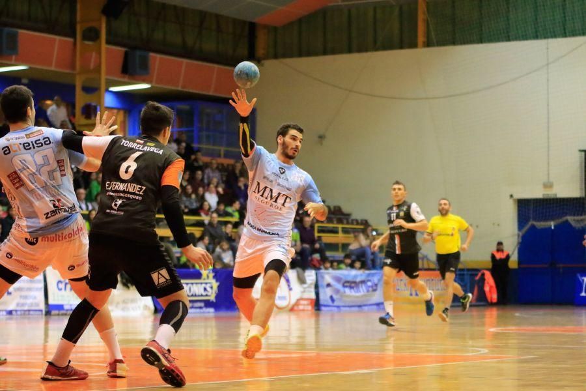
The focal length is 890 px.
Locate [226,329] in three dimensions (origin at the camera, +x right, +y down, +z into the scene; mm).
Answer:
(-1120, 2244, 14906)

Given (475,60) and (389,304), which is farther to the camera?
(475,60)

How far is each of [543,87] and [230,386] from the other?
2692cm

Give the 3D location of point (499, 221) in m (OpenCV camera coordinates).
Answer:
(7.31, 0.94, 31.52)

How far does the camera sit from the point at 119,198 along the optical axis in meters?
6.54

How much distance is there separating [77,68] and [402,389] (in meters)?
24.9

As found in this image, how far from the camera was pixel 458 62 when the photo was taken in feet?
107

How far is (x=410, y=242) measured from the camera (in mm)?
16297

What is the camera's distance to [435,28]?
33188 millimetres

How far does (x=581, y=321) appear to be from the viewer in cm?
1811

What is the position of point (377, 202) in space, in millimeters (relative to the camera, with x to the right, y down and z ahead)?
(3245, 286, 33938)

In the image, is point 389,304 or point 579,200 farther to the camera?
point 579,200

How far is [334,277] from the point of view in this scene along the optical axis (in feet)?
81.8

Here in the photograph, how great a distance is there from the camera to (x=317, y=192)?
30.7 ft

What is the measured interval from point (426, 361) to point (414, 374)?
52.8 inches

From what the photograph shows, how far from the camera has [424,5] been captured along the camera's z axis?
3325 cm

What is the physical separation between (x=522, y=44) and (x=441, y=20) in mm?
3204

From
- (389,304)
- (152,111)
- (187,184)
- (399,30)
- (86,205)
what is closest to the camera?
(152,111)

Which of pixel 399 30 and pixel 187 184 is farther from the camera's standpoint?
pixel 399 30

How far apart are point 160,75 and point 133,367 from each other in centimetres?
2570

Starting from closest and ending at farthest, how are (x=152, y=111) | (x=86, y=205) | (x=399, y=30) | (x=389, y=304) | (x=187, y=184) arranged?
(x=152, y=111) < (x=389, y=304) < (x=86, y=205) < (x=187, y=184) < (x=399, y=30)

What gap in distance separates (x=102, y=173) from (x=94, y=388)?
1.63m

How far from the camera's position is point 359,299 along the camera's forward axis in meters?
25.5
